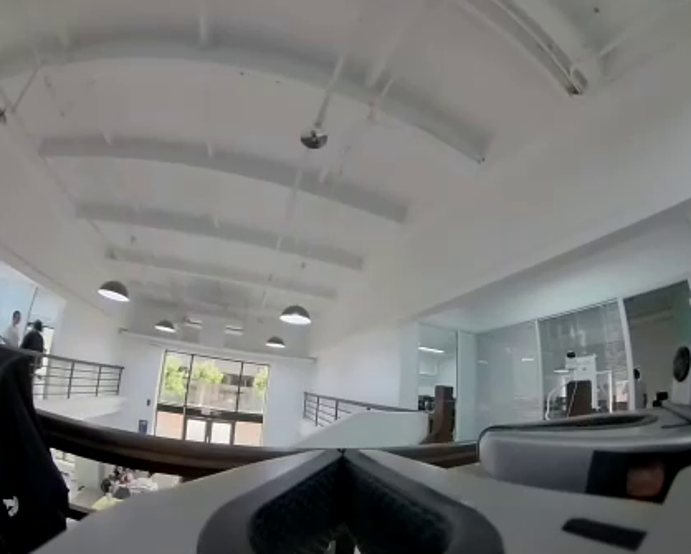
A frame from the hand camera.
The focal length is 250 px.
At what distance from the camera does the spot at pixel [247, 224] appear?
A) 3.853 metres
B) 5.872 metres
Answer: A) 3.853 metres
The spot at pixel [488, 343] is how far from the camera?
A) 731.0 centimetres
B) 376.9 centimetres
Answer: B) 376.9 centimetres
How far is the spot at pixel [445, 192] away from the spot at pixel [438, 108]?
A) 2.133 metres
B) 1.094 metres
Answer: B) 1.094 metres
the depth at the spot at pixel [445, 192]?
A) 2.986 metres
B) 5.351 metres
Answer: A) 2.986 metres
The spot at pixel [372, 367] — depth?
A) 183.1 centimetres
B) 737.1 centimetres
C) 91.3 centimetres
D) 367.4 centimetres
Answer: D) 367.4 centimetres
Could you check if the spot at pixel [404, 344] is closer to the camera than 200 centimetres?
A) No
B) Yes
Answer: A) No
